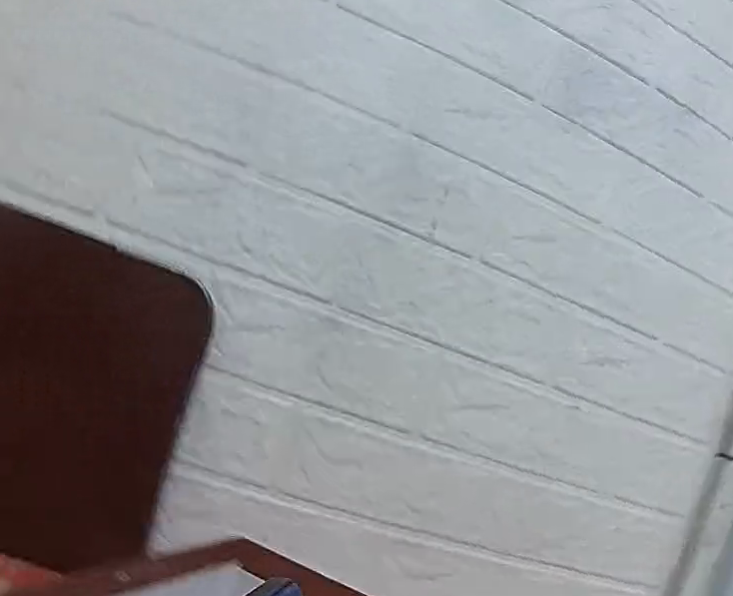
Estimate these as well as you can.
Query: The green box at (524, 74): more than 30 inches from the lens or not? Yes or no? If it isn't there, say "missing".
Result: missing
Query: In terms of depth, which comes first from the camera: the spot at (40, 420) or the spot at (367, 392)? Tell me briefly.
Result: It looks like the spot at (40, 420) is nearer.
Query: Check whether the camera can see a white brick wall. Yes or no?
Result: Yes
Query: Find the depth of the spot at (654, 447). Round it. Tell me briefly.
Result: Estimated at 24 inches.
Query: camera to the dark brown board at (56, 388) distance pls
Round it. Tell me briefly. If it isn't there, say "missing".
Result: The depth is 19 inches.
